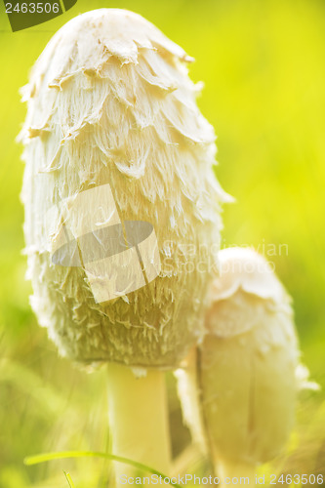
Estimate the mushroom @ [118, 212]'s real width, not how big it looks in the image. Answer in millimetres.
49 millimeters.
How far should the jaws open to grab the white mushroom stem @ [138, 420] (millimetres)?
17 millimeters.
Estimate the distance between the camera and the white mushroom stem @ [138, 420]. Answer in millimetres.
209 millimeters.
